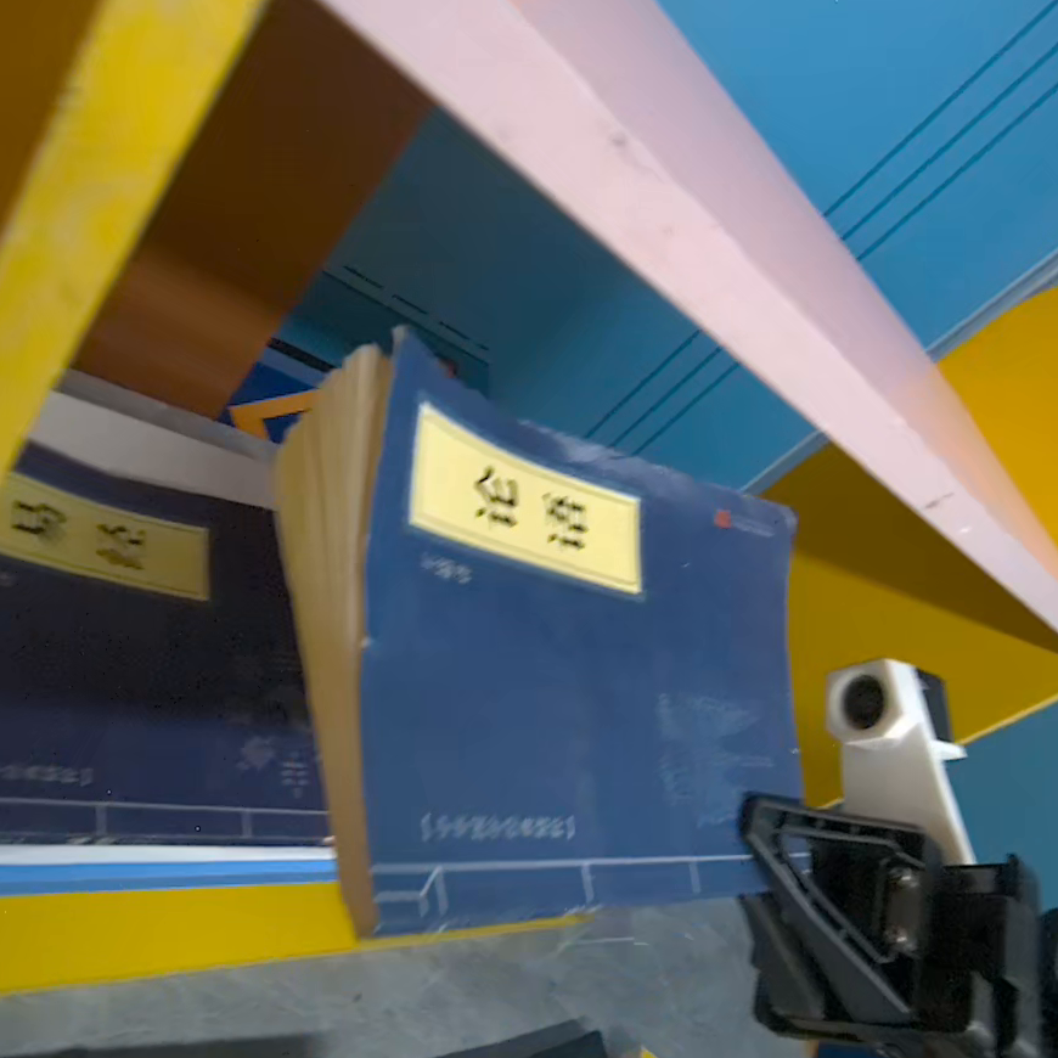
the navy book near <540, 597> width (real):
126 mm
range to the yellow label near <507, 506>:
225 mm
3D dist the navy book near <540, 597> to the yellow label near <507, 506>:
25 mm
the navy book near <540, 597> depth:
228 mm
